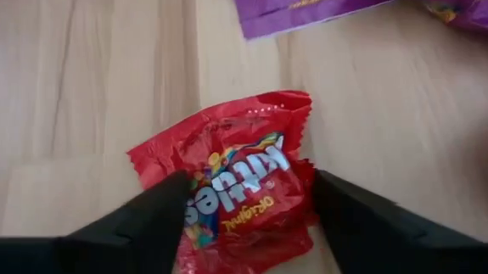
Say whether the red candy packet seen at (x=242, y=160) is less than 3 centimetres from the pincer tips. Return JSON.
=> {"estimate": true}
